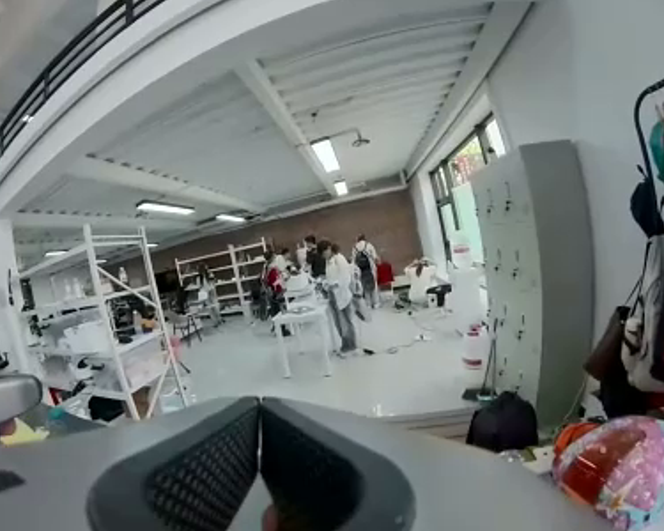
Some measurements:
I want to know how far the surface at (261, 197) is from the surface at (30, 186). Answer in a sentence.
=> Between the surface at (261, 197) and the surface at (30, 186), the distance is 4.09m.
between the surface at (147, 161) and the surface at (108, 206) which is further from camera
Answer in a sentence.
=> Checking the surface at (147, 161) against the surface at (108, 206), the farther from the camera turns out to be the surface at (108, 206).
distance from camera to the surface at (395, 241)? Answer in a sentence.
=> The surface at (395, 241) sits 5.60m from the camera.
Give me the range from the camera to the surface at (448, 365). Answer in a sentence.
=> Relative to the camera, the surface at (448, 365) sits at a depth of 2.67m.
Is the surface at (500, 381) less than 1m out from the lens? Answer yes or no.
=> no
